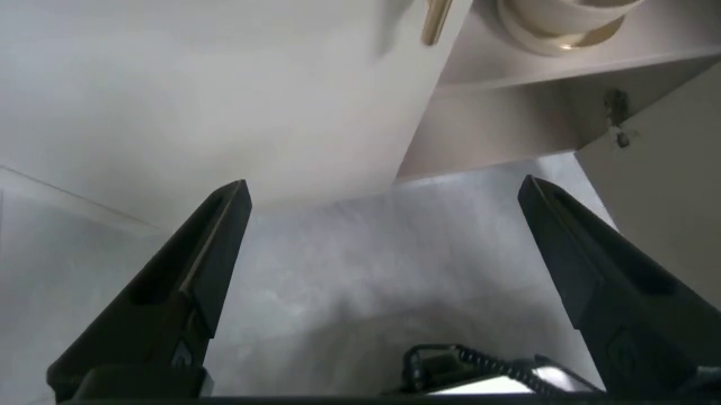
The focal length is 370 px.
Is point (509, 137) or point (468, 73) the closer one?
point (468, 73)

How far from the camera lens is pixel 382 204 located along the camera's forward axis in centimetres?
80.1

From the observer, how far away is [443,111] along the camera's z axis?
2.195ft

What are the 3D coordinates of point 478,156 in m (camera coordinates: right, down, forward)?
(0.215, -0.091, 0.670)

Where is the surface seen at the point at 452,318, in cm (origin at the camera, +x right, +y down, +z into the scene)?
(18.7, 22.8, 74.7)

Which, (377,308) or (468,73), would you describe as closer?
(468,73)

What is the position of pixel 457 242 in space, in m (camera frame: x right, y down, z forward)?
(0.210, 0.076, 0.792)

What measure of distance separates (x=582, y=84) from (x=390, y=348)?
627mm

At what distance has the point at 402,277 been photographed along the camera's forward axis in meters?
0.762

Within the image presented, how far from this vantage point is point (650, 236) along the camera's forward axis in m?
0.627

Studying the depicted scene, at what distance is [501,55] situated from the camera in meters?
0.376

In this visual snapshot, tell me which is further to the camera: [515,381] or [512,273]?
[512,273]

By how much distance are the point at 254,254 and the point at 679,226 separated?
2.423 ft

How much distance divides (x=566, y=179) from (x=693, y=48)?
469 millimetres

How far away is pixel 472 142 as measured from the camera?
26.47 inches

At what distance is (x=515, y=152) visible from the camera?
2.247 ft

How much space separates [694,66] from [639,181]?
7.67 inches

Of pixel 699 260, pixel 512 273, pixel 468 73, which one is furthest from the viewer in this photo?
pixel 512 273

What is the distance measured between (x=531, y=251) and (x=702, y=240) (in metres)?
0.298

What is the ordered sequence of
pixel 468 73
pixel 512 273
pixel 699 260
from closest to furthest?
1. pixel 468 73
2. pixel 699 260
3. pixel 512 273

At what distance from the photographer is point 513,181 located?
0.842 metres

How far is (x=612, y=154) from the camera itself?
661 mm

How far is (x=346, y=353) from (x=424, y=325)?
0.164 m
